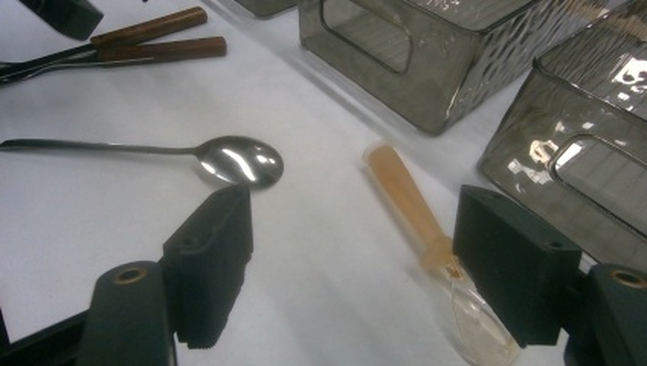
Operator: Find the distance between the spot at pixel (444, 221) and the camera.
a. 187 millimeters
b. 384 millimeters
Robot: a. 187 millimeters
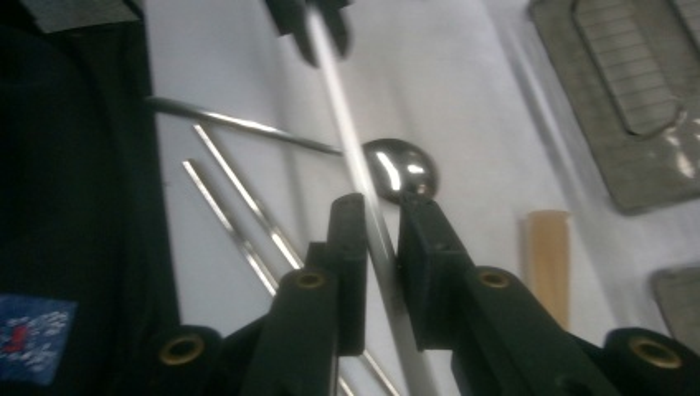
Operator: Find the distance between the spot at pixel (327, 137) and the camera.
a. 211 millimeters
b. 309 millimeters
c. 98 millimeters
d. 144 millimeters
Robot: a. 211 millimeters
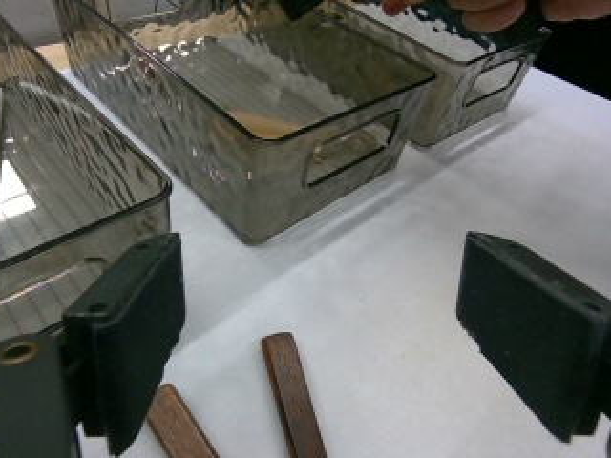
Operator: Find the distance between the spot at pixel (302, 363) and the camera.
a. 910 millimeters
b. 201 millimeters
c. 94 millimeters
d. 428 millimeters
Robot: b. 201 millimeters
